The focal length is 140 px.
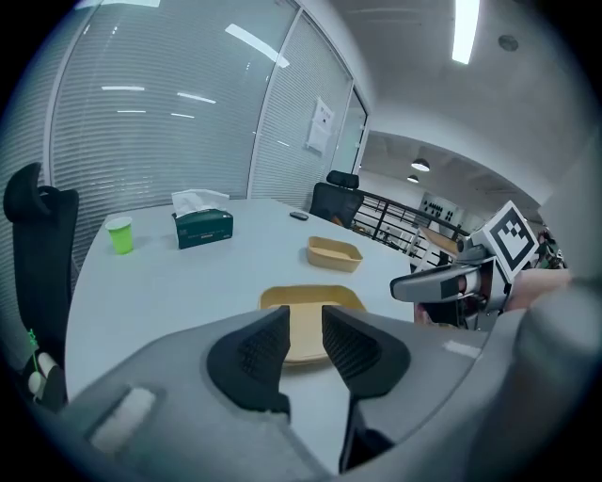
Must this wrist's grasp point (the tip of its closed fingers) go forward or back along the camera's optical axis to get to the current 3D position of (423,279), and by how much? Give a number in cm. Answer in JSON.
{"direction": "forward", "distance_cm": 2.1}

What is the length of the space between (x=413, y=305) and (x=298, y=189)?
126.6 cm

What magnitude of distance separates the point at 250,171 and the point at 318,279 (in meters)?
0.831

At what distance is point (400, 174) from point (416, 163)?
488mm

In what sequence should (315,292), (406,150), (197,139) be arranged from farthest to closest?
(406,150) → (197,139) → (315,292)

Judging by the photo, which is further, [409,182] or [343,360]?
[409,182]

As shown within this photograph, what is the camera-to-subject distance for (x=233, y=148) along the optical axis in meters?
0.700

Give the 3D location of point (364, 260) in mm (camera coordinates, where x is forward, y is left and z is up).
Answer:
(481, -220, -81)

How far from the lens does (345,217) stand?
1.333m

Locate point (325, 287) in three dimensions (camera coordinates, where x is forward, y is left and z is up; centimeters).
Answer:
(23.8, -4.0, -8.7)

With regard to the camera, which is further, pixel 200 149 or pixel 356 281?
pixel 200 149

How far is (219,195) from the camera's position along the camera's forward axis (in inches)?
14.12

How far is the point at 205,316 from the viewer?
0.184 metres

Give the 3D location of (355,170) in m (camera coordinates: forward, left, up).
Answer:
(2.378, -0.952, 1.219)

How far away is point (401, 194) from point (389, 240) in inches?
50.91

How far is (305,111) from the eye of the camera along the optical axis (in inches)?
37.33

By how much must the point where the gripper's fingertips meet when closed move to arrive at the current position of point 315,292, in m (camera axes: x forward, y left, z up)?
(0.125, -0.014, -0.041)

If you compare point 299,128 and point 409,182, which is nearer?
point 299,128

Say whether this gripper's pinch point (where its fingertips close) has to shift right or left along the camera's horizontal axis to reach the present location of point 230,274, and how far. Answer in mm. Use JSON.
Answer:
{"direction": "left", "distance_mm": 164}

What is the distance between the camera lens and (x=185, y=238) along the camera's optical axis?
0.987 feet

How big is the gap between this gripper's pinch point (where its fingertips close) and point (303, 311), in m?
0.129

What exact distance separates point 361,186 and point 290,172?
121.85 inches

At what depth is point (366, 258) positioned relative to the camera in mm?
497

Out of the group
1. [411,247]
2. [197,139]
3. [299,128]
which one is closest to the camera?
[197,139]

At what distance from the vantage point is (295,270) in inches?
13.86

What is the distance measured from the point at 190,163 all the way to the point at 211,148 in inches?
5.33

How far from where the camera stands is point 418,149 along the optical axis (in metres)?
2.464
